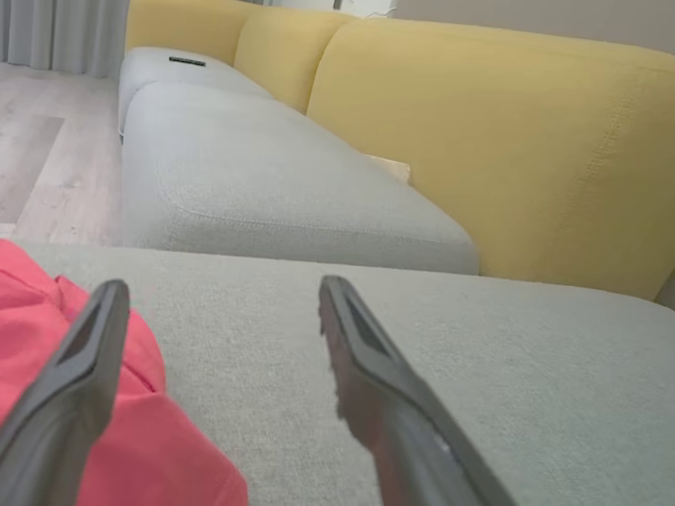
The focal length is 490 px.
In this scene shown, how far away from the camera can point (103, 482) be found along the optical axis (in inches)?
6.71

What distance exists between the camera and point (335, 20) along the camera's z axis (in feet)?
5.753

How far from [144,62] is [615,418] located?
199.4 cm

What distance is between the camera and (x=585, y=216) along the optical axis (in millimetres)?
849

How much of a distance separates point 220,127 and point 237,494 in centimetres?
90.9

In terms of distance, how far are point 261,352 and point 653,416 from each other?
0.307 metres

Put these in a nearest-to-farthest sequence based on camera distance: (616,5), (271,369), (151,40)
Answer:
(271,369) < (616,5) < (151,40)

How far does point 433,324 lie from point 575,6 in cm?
109.6

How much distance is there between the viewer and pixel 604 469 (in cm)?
35.0

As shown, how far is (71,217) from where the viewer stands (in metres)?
1.235

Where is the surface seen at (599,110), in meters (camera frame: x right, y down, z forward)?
(0.375, -0.210, 0.814)

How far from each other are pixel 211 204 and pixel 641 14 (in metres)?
0.956

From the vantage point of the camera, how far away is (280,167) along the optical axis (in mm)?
859

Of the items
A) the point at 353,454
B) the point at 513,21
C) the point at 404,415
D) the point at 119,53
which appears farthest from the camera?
the point at 119,53

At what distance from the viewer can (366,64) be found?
1421 millimetres

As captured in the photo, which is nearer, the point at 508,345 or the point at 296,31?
the point at 508,345

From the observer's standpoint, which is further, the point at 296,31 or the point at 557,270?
the point at 296,31

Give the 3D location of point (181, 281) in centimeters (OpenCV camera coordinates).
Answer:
(-13.2, 2.4, 40.6)

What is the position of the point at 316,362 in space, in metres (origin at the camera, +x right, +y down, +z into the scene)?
(-0.015, 0.076, 0.349)

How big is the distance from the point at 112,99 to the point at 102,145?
989 mm

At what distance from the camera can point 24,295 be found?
7.29 inches

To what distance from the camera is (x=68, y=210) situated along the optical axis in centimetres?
126.2

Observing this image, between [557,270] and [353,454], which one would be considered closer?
[353,454]
